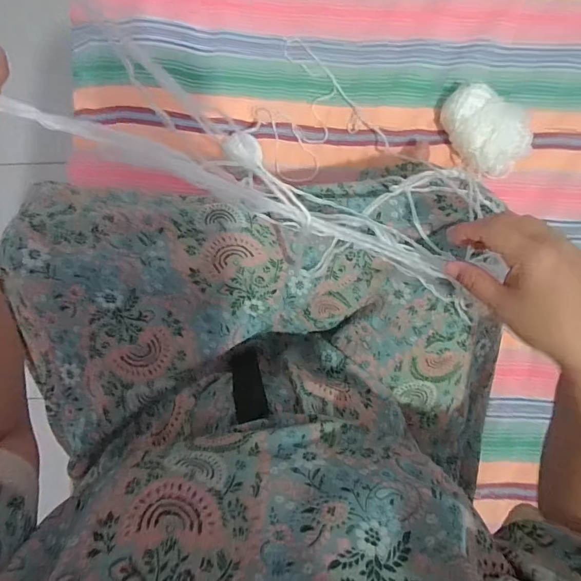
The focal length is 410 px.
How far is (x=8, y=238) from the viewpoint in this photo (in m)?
0.41

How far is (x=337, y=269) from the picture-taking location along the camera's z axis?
434mm

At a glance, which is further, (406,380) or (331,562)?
(406,380)

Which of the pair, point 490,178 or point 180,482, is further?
point 490,178

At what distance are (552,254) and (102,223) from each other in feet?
1.28

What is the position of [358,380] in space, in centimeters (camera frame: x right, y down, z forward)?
(7.5, 9.8, 45.0)

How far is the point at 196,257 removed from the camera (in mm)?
432

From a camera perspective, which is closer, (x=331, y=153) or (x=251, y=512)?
(x=251, y=512)

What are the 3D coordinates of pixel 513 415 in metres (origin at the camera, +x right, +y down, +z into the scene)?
(0.297, 0.167, 0.546)

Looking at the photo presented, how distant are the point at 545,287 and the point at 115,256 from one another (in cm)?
37.6

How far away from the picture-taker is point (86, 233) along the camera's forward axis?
1.334 ft

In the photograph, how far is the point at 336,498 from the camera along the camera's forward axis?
0.946 ft

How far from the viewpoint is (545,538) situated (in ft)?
1.04

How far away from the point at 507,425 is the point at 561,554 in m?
0.26

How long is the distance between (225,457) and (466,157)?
48.3cm

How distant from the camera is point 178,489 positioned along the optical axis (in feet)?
0.94

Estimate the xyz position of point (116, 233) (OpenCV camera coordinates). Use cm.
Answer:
(-17.5, -5.8, 41.2)

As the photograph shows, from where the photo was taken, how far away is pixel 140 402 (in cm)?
42.2

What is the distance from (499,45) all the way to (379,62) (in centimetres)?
16.9

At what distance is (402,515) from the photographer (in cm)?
27.9

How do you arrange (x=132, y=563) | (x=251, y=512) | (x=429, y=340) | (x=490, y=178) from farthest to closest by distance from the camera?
(x=490, y=178) → (x=429, y=340) → (x=251, y=512) → (x=132, y=563)

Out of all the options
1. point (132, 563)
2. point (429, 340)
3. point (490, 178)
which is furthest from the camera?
point (490, 178)

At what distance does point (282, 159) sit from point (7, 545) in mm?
491
